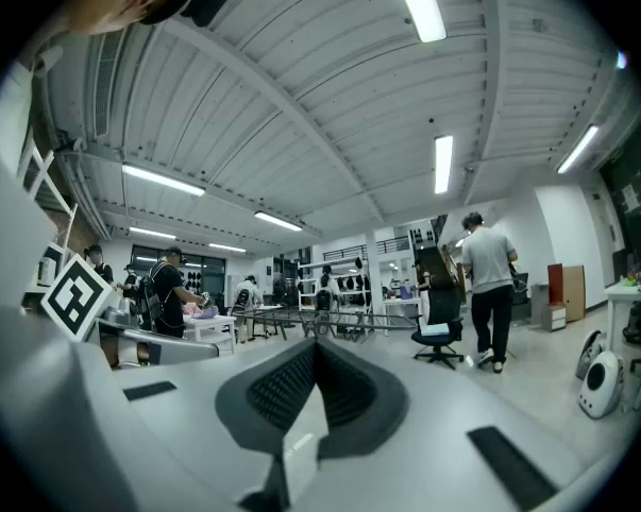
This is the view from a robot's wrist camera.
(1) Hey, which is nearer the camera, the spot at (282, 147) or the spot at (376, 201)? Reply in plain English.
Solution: the spot at (282, 147)
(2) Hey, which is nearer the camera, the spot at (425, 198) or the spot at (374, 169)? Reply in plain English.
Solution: the spot at (374, 169)
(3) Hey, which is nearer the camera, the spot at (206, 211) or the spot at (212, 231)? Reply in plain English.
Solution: the spot at (206, 211)
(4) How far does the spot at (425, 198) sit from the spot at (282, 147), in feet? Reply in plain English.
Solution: That's roughly 10.1ft.
